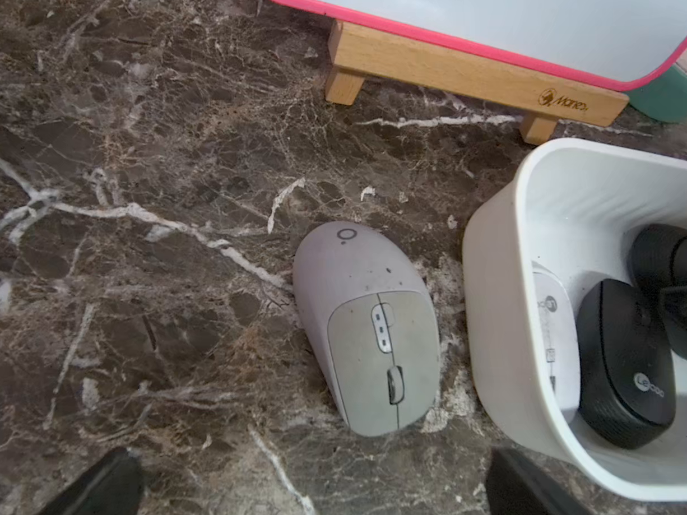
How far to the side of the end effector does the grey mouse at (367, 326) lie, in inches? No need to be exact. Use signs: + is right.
1

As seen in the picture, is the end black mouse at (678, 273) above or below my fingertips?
above

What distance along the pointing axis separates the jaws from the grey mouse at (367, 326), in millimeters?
82

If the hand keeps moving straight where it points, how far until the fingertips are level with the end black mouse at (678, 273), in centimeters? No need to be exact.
15

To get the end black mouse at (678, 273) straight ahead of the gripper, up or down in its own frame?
down

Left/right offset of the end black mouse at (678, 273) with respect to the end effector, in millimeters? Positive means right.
240

